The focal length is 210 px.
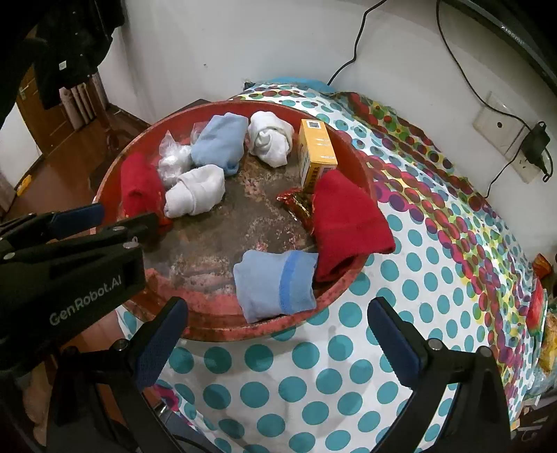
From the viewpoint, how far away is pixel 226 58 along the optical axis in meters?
0.455

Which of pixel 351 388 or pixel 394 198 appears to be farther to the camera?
pixel 394 198

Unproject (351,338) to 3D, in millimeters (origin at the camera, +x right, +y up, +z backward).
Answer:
(68, -95, -174)

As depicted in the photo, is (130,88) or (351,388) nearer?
(351,388)

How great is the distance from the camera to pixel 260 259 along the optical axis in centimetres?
16.6

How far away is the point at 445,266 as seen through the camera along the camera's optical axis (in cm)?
21.7

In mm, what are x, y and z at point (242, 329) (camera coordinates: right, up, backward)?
(-25, -66, -139)

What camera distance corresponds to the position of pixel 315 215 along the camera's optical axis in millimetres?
186

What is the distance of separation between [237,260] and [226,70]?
612 mm

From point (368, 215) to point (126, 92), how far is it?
6.195 ft

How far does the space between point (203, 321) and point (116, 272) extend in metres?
0.125

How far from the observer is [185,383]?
143 mm

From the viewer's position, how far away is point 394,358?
7.1cm

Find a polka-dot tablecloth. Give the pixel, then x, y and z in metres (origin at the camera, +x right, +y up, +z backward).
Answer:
(436, 279), at (0.195, -0.054, -0.207)

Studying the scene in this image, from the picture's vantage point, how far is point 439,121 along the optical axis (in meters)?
0.272

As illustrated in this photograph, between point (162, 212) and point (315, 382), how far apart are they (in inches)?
8.47

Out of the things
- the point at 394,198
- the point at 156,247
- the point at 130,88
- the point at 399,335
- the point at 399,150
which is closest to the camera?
the point at 399,335

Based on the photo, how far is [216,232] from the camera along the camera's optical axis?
216mm
